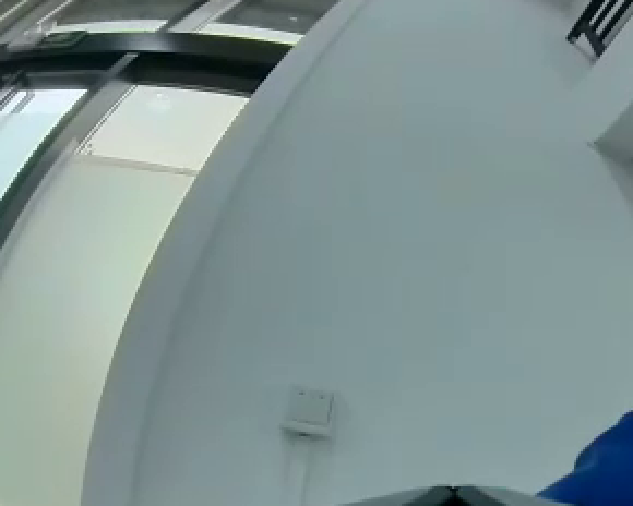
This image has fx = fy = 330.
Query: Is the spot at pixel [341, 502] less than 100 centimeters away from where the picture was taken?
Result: yes
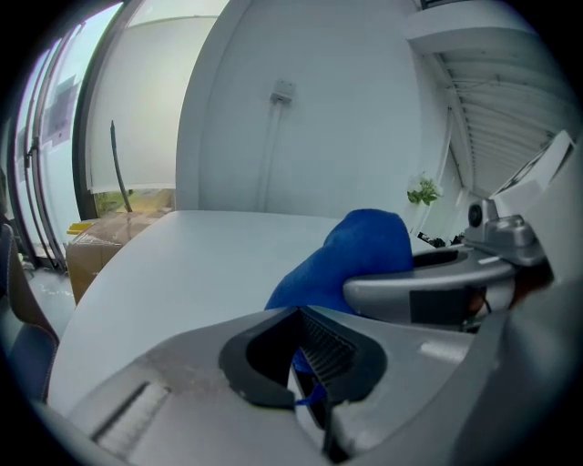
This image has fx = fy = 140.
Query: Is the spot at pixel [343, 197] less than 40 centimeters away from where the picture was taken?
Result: no
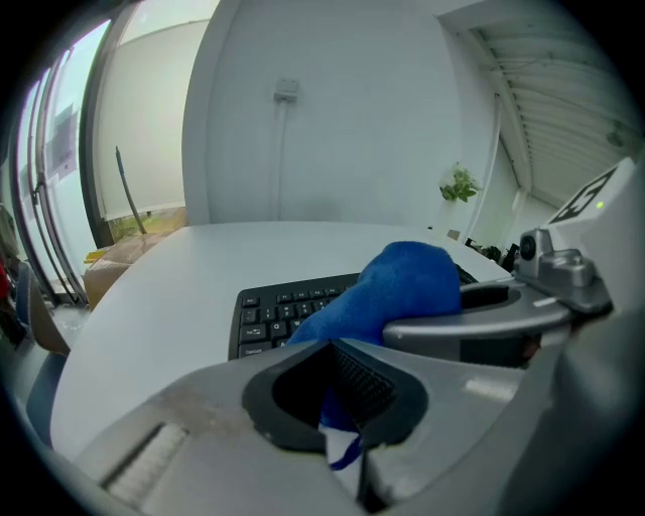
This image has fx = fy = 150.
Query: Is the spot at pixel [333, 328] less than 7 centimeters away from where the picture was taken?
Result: no
